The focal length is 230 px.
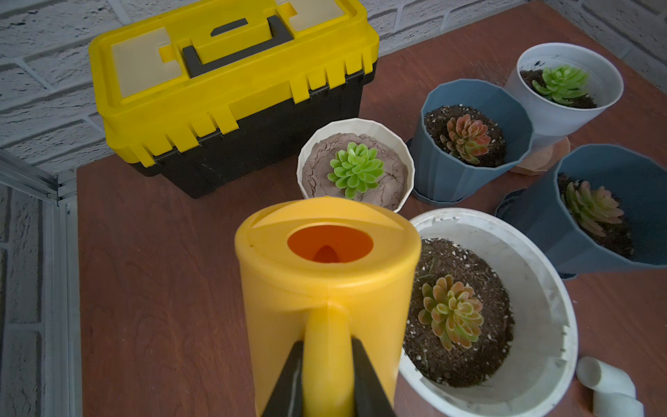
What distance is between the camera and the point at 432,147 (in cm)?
29.0

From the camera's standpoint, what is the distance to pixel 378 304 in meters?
0.080

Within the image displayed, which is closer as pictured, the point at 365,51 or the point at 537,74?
the point at 365,51

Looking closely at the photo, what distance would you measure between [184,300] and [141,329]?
2.61 inches

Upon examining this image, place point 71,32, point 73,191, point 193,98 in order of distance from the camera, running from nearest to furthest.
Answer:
point 193,98 → point 71,32 → point 73,191

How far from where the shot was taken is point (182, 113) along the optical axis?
27.1 cm

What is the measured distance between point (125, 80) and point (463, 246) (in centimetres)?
43.5

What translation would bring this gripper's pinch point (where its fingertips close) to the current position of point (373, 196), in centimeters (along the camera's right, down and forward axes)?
(5.5, -7.2, 19.2)

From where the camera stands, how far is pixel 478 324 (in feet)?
0.760

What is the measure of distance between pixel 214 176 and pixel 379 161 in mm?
268

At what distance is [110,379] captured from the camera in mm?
315

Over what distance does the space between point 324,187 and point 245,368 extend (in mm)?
250

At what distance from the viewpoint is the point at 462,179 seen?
11.71 inches

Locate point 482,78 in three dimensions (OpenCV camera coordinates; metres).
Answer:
(0.328, -0.272, 0.497)

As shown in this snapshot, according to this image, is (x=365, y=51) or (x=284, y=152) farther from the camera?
(x=284, y=152)

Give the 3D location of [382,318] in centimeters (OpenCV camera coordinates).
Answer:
(1.9, 3.5, 8.4)

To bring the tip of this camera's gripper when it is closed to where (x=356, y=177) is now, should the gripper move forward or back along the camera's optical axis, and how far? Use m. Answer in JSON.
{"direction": "forward", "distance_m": 0.188}

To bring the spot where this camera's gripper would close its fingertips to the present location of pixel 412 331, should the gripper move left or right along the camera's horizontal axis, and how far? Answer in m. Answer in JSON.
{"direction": "right", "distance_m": 0.084}

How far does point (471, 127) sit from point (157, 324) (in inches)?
19.81

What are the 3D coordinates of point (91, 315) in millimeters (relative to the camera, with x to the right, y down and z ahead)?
(-351, 138, 346)

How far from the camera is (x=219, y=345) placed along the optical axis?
0.326 metres

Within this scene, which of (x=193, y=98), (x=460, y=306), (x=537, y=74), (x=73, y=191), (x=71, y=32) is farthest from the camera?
(x=73, y=191)

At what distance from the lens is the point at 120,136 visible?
0.859ft

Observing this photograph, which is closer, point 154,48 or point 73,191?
point 154,48

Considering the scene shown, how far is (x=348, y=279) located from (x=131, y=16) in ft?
1.608

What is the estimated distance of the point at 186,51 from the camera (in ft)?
0.952

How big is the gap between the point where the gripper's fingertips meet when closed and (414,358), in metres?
0.174
